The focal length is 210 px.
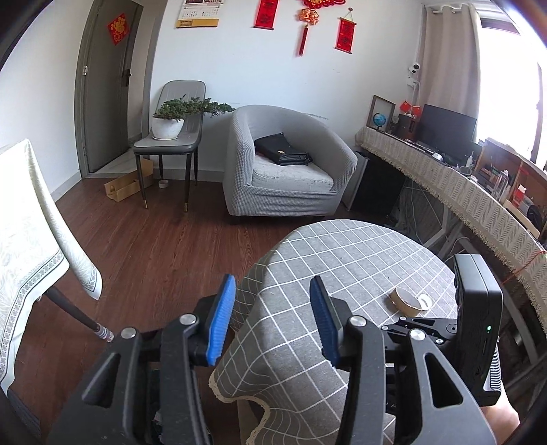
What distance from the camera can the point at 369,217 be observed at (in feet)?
5.476

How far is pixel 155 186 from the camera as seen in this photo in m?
1.475

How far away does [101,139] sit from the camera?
1.564 m

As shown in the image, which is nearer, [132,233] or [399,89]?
[132,233]

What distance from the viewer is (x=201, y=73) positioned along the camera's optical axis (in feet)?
3.820

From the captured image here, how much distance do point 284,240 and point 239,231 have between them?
2.849 feet

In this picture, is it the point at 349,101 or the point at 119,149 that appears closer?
the point at 349,101

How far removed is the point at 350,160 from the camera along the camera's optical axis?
1.086 metres

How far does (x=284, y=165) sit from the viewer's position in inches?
47.39

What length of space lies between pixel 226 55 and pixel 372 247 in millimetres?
1548

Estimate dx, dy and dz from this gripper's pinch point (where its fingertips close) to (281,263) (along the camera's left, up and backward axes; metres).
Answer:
(-0.016, -0.022, -0.195)

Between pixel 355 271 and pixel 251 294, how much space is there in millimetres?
217

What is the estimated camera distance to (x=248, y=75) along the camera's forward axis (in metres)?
1.228

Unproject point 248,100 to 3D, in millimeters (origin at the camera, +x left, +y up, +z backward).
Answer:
(170, 927, -1346)

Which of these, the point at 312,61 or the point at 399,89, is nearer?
the point at 312,61

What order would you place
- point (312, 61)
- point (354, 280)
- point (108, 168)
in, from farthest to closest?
point (108, 168)
point (312, 61)
point (354, 280)

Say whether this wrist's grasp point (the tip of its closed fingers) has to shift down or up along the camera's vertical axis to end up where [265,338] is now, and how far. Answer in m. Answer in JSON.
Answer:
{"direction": "down", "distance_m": 0.094}

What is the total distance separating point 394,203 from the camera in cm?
165.8

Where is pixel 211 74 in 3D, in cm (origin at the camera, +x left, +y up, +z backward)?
(43.7, 110.2, -118.4)

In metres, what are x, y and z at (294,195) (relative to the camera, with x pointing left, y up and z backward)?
(-0.126, 0.169, -1.131)

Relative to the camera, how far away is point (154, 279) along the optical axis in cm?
82.3

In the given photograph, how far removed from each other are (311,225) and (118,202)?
1448 mm

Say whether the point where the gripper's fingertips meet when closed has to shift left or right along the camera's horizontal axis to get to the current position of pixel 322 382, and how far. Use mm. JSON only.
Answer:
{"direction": "right", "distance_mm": 56}

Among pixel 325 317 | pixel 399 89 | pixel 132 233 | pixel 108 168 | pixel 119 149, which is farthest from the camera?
pixel 119 149

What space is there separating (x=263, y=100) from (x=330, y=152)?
0.652m

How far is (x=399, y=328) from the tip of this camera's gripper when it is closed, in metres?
0.148

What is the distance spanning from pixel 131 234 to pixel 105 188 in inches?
23.97
